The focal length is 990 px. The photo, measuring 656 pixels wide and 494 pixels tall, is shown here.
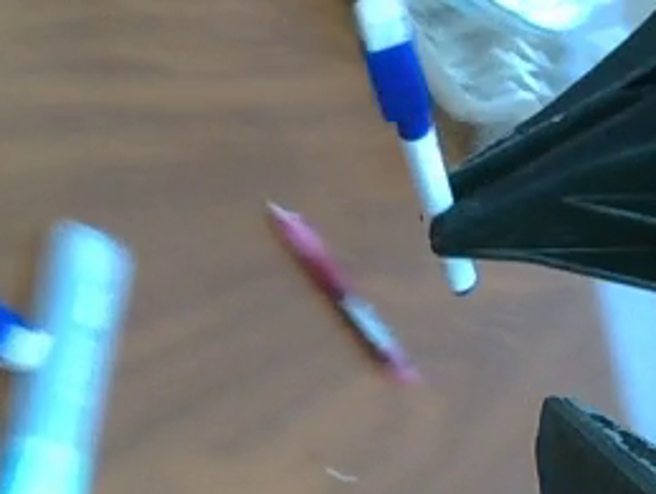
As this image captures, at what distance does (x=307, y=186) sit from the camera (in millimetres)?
455

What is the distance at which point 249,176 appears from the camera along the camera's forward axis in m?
0.418

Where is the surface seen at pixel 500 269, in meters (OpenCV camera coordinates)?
(0.109, 0.015, 0.634)

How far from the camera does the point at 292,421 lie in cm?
40.8

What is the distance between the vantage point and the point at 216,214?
393 mm

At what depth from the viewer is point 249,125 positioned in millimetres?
426

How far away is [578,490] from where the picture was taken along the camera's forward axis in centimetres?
12.7

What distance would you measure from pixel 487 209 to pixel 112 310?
0.126 meters

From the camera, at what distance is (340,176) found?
1.583 ft

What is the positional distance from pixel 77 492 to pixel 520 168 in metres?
0.156

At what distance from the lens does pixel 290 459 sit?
401 millimetres

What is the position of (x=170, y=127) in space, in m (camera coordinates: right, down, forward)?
(-0.061, -0.046, 0.379)

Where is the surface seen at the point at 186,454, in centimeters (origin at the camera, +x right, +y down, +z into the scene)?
(-5.1, 7.4, 35.0)

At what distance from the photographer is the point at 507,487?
575 mm
